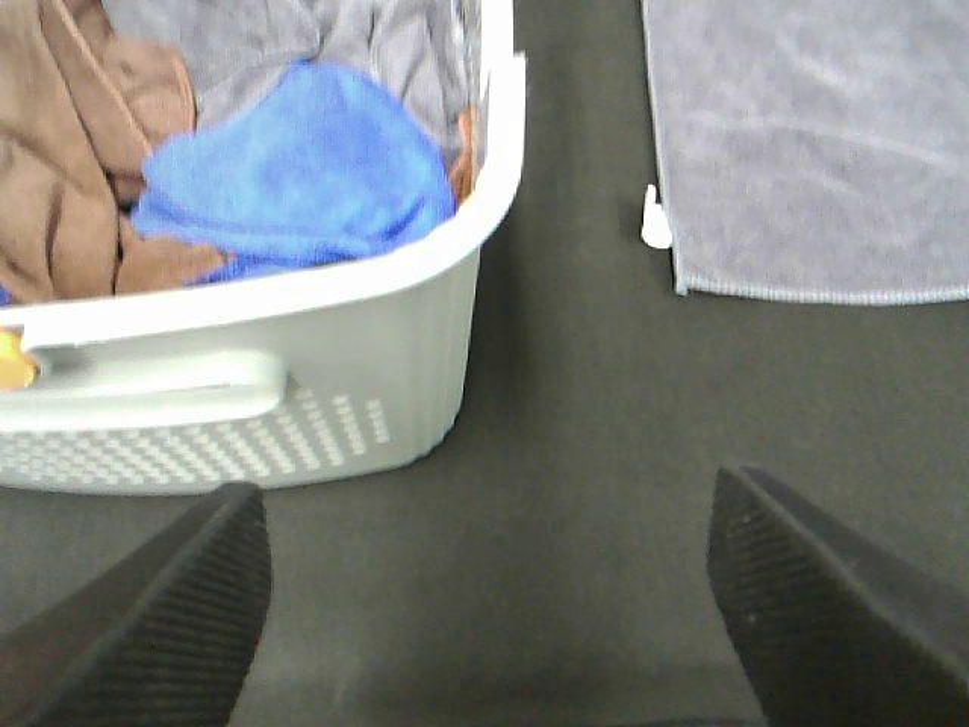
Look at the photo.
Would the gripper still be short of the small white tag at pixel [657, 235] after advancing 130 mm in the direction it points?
yep
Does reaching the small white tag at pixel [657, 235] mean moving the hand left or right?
right
